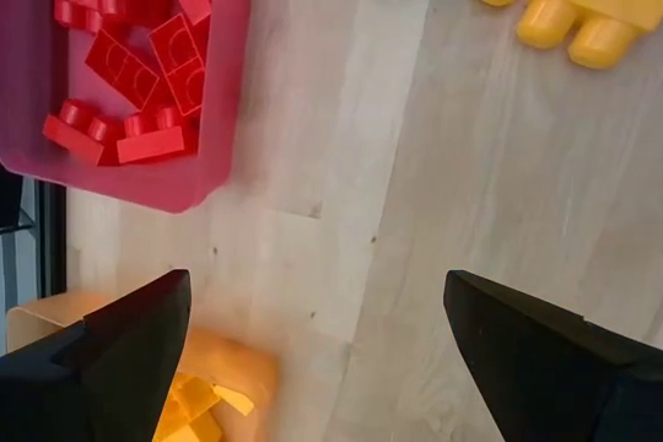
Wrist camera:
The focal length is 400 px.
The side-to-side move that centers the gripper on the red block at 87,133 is 175 mm to the left.
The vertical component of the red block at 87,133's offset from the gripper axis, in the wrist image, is 14 mm up.
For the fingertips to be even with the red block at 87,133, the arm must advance 241 mm.
